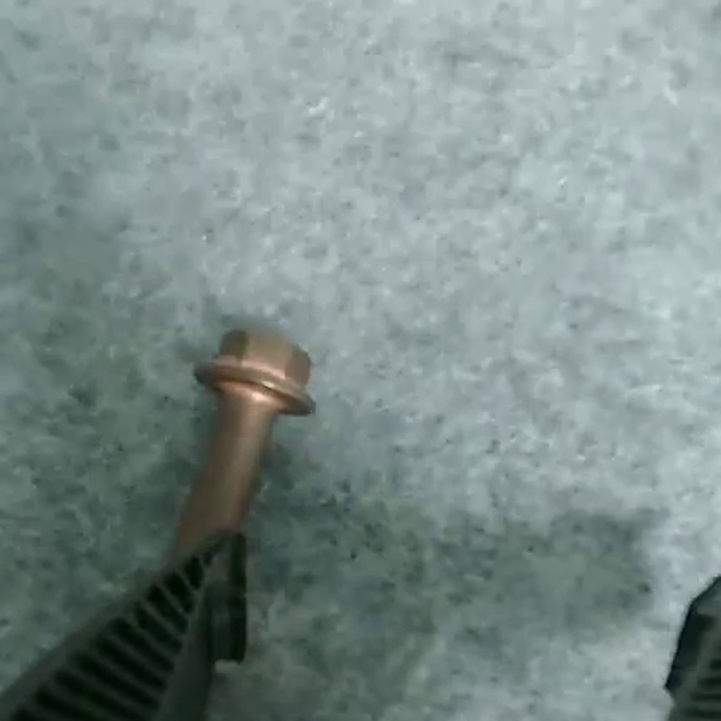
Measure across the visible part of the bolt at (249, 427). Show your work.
True size ~ 3.4 cm
Edge pixels: (236, 533), (262, 330)
Size in the image = sqrt((262 - 236)**2 + (533 - 330)**2) = 205 px
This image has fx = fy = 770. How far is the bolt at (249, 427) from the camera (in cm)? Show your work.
Depth = focal length * true size / size in the image = 770 * 3.4 / 205 = 12.8 cm
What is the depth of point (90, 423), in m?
0.135
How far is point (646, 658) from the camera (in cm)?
12.2
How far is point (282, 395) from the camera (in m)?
0.125
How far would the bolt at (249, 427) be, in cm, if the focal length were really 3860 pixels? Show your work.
Depth = focal length * true size / size in the image = 3860 * 3.4 / 205 = 64.0 cm
